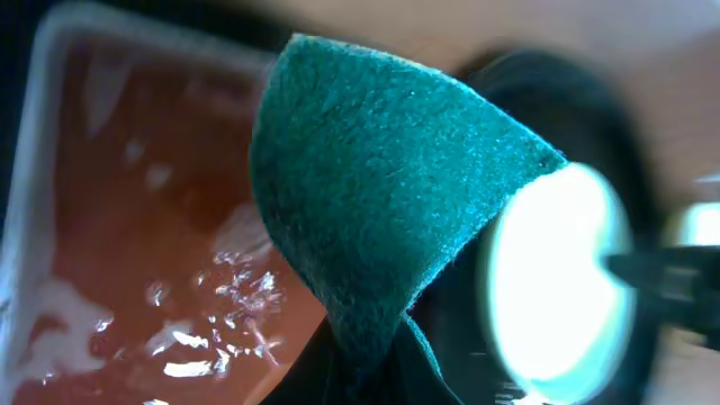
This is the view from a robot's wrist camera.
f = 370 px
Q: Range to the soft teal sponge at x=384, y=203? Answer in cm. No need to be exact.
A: 7 cm
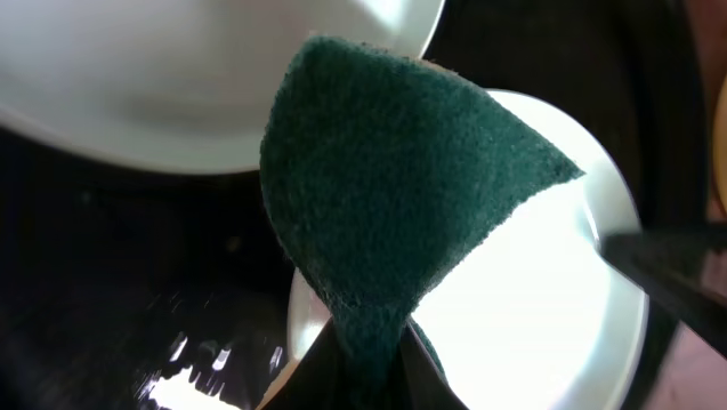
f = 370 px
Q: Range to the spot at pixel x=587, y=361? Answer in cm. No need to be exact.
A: 21 cm
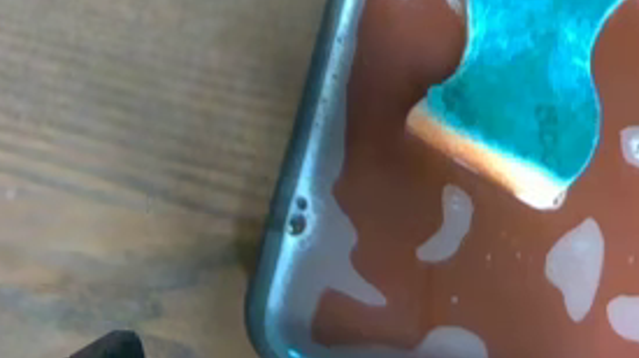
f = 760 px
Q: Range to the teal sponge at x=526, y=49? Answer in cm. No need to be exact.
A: 29 cm
